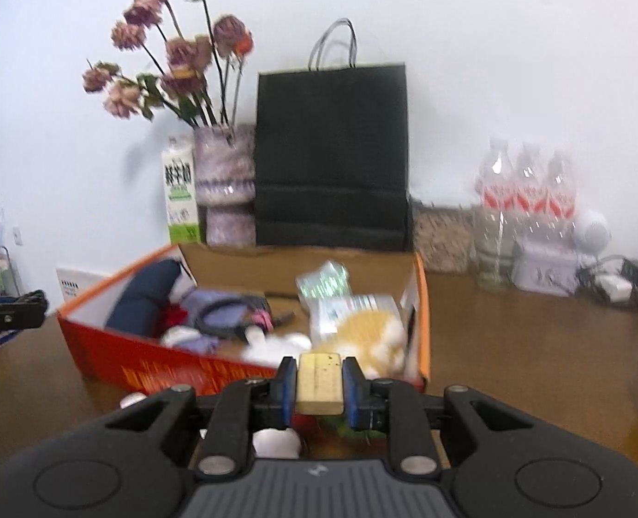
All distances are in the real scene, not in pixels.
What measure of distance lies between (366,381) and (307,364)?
0.082 feet

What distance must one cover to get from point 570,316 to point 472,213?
217 millimetres

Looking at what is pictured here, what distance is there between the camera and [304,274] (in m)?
0.435

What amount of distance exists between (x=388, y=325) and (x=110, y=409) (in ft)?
0.824

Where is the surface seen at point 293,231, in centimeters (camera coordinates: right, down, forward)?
(-4.3, -4.7, 58.4)

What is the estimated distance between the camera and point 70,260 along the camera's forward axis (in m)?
1.025

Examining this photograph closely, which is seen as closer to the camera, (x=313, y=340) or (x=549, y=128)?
(x=313, y=340)

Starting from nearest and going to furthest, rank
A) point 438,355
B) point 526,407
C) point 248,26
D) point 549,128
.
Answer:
point 526,407 → point 438,355 → point 549,128 → point 248,26

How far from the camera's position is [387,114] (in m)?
0.474

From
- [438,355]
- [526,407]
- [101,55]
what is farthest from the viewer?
[101,55]

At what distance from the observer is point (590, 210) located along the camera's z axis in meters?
0.472

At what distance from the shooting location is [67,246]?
1006mm

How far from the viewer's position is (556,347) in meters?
0.318

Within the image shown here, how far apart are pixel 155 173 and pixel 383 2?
25.78 inches

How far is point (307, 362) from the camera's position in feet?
0.400

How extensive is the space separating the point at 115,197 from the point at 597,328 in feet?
3.672

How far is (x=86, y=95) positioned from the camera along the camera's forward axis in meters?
0.777

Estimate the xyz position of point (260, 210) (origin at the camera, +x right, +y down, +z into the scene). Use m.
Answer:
(-0.102, -0.085, 0.592)

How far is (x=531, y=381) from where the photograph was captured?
27.0 centimetres

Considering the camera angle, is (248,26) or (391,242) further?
(248,26)

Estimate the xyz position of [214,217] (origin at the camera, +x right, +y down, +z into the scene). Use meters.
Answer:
(-0.200, -0.082, 0.634)

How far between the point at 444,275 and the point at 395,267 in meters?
0.166
